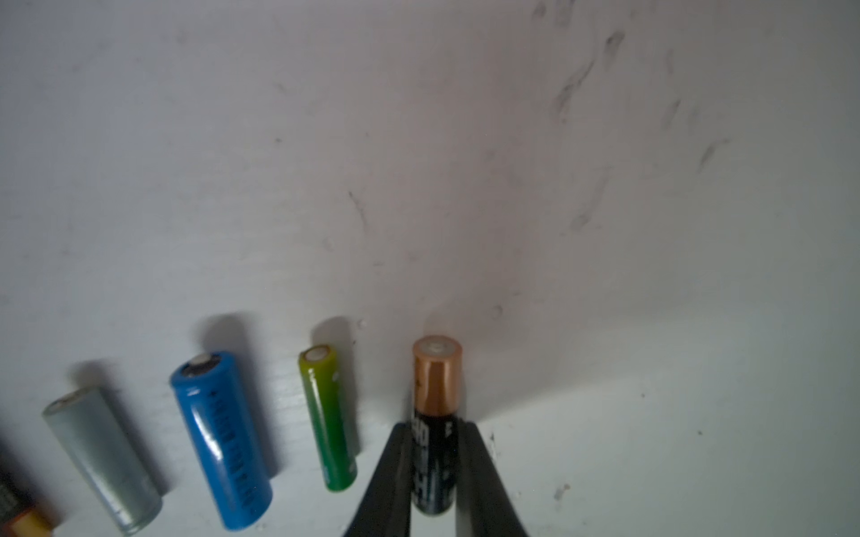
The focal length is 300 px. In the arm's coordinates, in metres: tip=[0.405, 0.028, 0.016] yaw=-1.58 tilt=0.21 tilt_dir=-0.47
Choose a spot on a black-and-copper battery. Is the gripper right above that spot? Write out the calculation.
Black-and-copper battery: at (436, 386)
Where the gripper would land: (431, 438)
Error right in the image ≈ 0.001 m
Error up in the image ≈ 0.024 m
Image right, in the arm's axes = (cos(yaw), sin(yaw)) = (cos(-1.58), sin(-1.58)) = (-0.009, -1.000)
Image up, in the arm's axes = (-sin(yaw), cos(yaw)) = (1.000, -0.009)
Move = error right × image right + error up × image up = 0.001 × (-0.009, -1.000) + 0.024 × (1.000, -0.009) = (0.024, -0.001) m
Goal = tip + move = (0.405, 0.028) + (0.024, -0.001) = (0.429, 0.027) m
Distance to move = √(0.024² + (-0.001)²) = 0.024 m
Lined up (within 0.02 m)? 0.024 ≥ 0.02, so no
